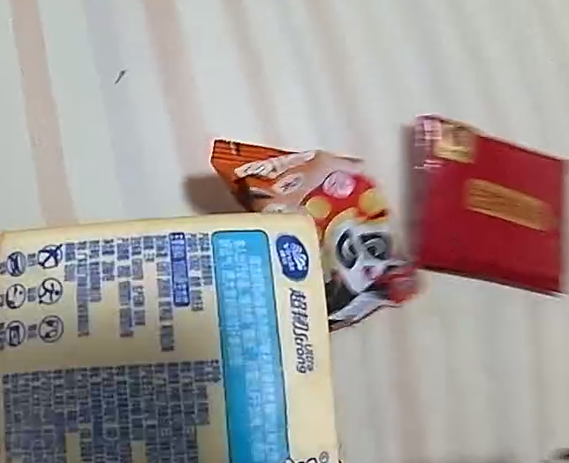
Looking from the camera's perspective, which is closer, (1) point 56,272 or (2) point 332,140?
(1) point 56,272

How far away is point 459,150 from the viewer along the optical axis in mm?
260

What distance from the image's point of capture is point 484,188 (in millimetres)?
262

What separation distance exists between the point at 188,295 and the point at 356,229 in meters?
0.139

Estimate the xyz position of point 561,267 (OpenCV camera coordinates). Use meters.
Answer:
(0.155, 0.013, 0.274)

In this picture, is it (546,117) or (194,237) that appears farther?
(546,117)

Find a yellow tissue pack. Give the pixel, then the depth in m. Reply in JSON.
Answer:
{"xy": [163, 430], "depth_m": 0.083}

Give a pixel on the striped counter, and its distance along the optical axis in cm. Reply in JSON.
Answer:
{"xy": [75, 77], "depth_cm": 21.7}

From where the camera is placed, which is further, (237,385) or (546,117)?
(546,117)

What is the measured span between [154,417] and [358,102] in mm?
204

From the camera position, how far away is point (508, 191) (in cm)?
26.7

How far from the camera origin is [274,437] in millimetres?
87

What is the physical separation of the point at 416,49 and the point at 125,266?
0.230 m

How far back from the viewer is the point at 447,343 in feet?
0.840

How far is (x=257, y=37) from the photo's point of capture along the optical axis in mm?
245

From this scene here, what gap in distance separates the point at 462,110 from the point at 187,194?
0.154 meters

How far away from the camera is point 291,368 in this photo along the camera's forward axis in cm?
9.2

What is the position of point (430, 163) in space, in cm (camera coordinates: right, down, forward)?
(7.1, -3.3, 25.5)

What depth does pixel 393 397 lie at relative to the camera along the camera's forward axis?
0.244 m
